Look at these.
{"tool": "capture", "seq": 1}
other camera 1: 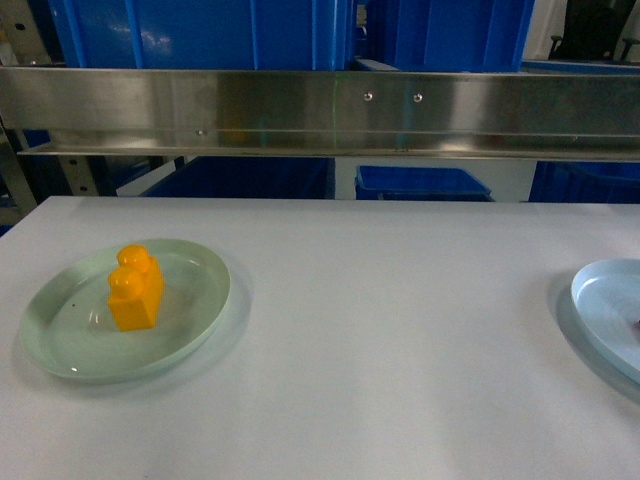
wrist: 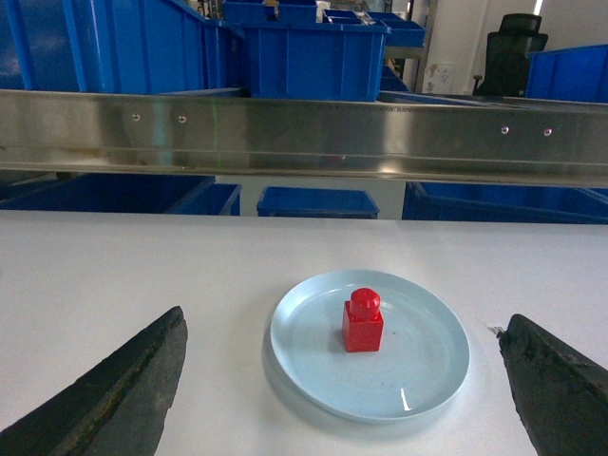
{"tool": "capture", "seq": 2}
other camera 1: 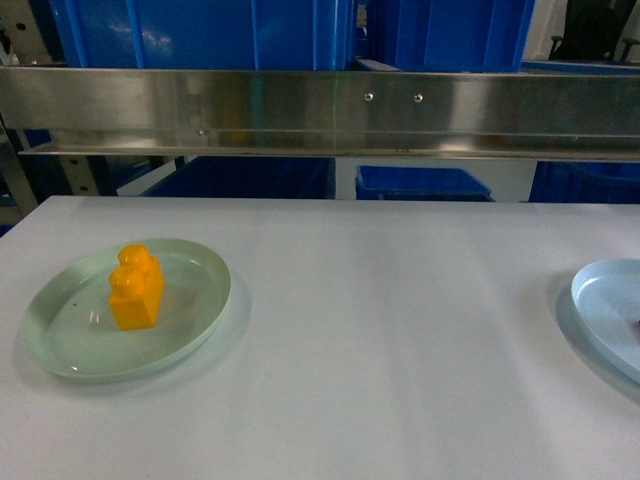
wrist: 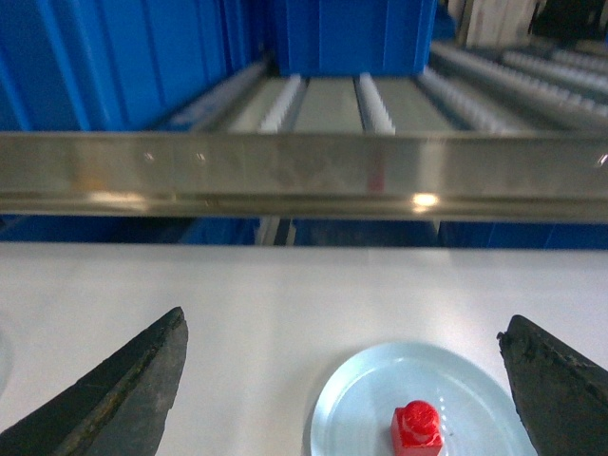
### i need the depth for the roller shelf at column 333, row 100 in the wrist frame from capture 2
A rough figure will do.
75 centimetres.

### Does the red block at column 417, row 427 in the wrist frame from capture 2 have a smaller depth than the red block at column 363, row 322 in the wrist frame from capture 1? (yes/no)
Yes.

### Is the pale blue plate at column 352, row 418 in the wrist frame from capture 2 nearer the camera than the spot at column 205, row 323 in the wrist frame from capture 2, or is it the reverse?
The pale blue plate at column 352, row 418 in the wrist frame from capture 2.

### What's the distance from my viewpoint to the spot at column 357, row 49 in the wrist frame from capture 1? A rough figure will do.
87 centimetres.

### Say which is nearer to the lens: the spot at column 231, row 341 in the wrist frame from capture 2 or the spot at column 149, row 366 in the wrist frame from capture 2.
The spot at column 149, row 366 in the wrist frame from capture 2.

